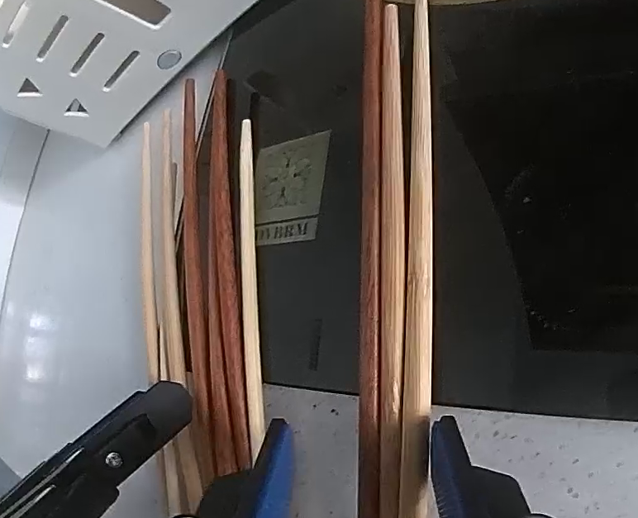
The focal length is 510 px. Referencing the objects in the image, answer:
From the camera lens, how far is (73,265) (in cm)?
32.4

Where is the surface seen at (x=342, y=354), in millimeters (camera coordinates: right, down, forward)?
(7, 29, 151)

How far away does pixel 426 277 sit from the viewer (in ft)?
0.431

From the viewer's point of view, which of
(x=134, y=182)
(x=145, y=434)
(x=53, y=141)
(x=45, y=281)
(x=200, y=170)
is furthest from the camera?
(x=53, y=141)

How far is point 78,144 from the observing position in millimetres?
389

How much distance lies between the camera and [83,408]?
267mm

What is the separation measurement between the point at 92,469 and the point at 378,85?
0.148 meters

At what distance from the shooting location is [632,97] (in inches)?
4.31

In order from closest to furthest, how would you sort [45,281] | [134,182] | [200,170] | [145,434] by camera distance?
1. [145,434]
2. [200,170]
3. [134,182]
4. [45,281]

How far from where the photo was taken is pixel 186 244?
199mm

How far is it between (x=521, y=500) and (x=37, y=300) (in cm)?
38.5

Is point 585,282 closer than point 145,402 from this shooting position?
Yes

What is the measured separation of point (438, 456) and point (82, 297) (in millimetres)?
263

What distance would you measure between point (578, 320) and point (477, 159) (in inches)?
2.12

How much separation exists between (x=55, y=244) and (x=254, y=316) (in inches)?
10.51

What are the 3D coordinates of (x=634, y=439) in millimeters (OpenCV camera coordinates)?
(72, 41, 95)

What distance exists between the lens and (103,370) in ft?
0.848

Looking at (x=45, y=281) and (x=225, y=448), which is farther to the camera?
(x=45, y=281)

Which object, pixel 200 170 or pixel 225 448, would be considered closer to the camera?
pixel 225 448

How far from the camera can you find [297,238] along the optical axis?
0.176 meters

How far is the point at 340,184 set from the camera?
16.9cm

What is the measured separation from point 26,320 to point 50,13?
0.255 meters

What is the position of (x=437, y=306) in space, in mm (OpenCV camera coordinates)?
(32, 13, 134)
